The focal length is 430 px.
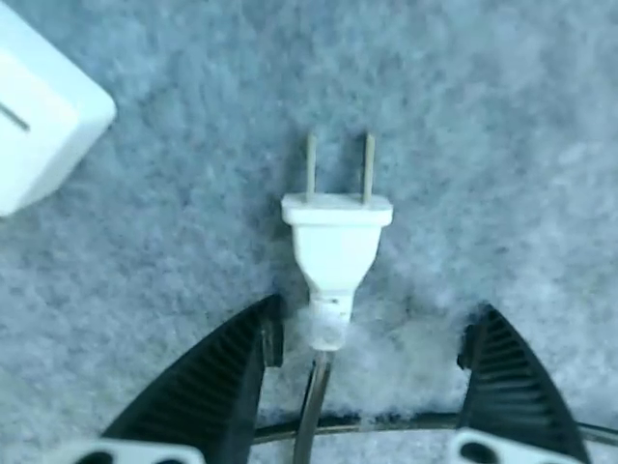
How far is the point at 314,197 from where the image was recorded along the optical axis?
9.6 centimetres

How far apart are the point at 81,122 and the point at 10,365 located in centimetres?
7.9

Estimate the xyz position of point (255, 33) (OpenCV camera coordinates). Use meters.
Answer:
(-0.013, -0.040, 0.089)

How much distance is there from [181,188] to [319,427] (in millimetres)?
78

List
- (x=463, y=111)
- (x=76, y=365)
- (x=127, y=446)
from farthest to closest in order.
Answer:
(x=76, y=365)
(x=463, y=111)
(x=127, y=446)

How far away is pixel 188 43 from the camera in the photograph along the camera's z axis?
89 millimetres

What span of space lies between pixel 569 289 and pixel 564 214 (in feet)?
0.071

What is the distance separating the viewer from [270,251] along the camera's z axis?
0.107 meters

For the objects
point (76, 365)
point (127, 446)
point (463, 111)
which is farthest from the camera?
point (76, 365)

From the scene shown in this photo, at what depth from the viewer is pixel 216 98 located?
0.093 meters

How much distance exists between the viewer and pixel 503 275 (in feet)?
0.366

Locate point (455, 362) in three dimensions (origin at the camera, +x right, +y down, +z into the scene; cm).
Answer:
(3.8, 3.6, 12.1)

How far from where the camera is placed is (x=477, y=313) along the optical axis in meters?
0.115

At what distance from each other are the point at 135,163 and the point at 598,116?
0.104m

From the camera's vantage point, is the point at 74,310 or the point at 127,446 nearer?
the point at 127,446

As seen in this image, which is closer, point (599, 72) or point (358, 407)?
point (599, 72)

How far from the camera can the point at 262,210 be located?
103 millimetres

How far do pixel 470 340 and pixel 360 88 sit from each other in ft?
0.214

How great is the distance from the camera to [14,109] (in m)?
0.077

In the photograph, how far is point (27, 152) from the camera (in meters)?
0.080

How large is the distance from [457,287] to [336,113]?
0.177 feet

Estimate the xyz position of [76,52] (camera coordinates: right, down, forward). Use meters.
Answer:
(-0.050, -0.037, 0.090)
